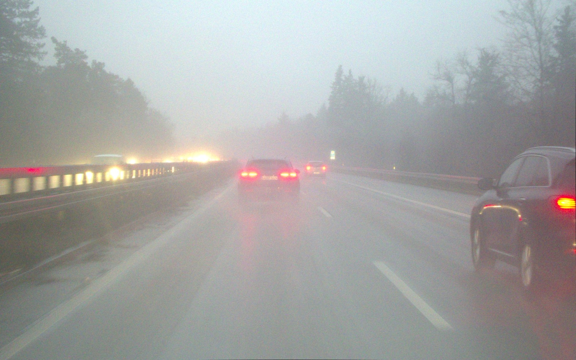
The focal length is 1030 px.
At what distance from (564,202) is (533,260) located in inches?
23.1

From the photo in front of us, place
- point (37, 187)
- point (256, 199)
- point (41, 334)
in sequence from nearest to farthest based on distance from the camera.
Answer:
point (41, 334), point (37, 187), point (256, 199)

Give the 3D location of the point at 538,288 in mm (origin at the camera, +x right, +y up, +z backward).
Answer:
(2299, -1015, -9378)

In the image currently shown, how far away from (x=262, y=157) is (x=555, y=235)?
20565 millimetres

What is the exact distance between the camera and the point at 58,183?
19866mm

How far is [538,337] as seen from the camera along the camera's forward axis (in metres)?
9.24

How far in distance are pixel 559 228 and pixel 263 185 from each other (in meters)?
20.4

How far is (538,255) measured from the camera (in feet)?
30.3

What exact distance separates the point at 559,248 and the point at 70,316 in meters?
4.65

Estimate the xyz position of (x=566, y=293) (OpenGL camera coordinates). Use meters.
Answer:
(2.68, -1.12, -9.83)

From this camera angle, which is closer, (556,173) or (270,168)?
(556,173)

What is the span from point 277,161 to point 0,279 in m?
18.6

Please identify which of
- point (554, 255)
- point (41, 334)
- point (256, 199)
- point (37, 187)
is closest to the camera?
point (41, 334)

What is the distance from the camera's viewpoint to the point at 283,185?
29.6 metres

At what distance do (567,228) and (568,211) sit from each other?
155 mm

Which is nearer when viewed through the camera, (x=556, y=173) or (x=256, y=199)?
(x=556, y=173)

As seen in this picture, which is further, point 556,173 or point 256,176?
point 256,176

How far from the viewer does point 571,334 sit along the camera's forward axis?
9.23 m

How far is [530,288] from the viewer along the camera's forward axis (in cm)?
932

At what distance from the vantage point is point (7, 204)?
52.7ft

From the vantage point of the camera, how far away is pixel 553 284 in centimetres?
943

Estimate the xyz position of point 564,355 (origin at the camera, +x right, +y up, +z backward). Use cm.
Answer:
(248, -158, -914)

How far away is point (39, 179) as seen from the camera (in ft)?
60.4
